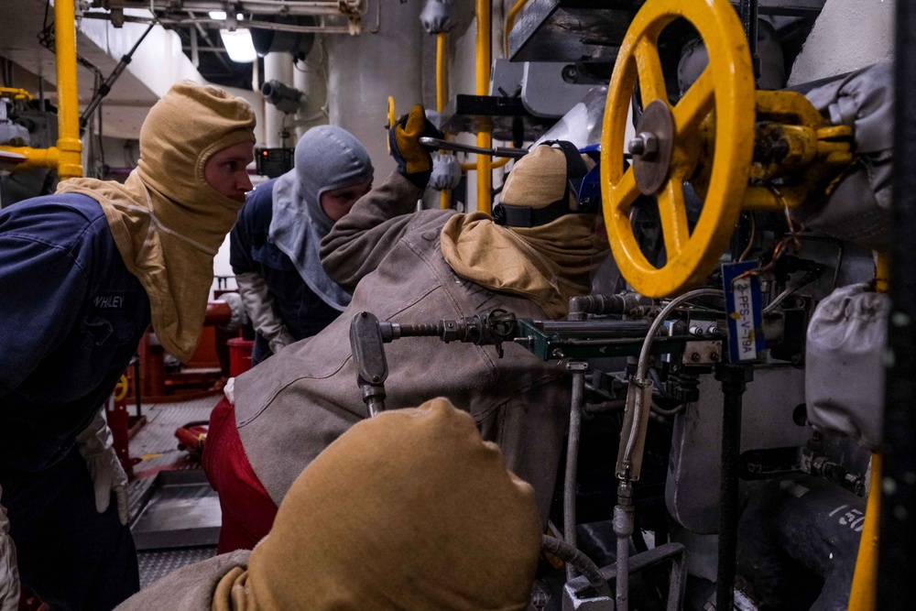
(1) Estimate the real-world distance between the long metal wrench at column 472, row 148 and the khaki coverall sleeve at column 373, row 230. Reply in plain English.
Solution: The distance is about 0.44 metres.
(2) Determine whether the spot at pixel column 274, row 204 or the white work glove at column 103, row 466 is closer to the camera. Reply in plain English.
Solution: The white work glove at column 103, row 466 sits closer.
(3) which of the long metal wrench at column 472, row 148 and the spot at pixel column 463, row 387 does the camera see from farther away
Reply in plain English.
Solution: The long metal wrench at column 472, row 148 is farther.
